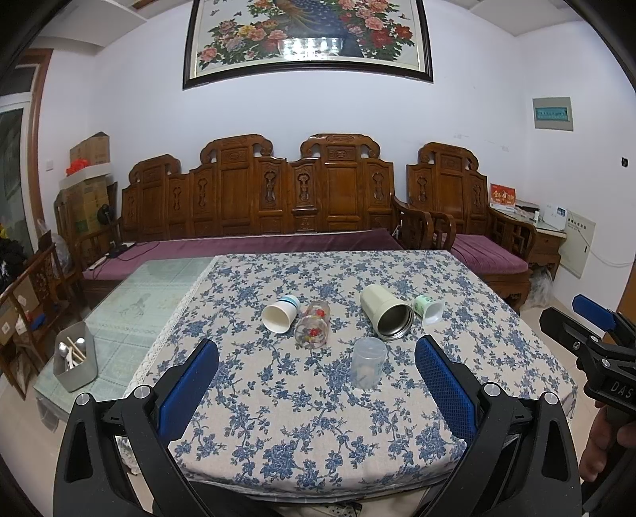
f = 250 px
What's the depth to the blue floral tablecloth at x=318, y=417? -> From the viewpoint of this photo, the blue floral tablecloth at x=318, y=417 is 0.344 m away.
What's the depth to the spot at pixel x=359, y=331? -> From the viewpoint of this photo, the spot at pixel x=359, y=331 is 0.544 m away.
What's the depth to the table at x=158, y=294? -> From the viewpoint of this photo, the table at x=158, y=294 is 0.690 m away.
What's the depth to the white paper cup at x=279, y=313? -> From the viewpoint of this photo, the white paper cup at x=279, y=313 is 0.528 m away.
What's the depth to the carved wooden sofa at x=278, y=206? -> From the viewpoint of this photo, the carved wooden sofa at x=278, y=206 is 1.548 m away.
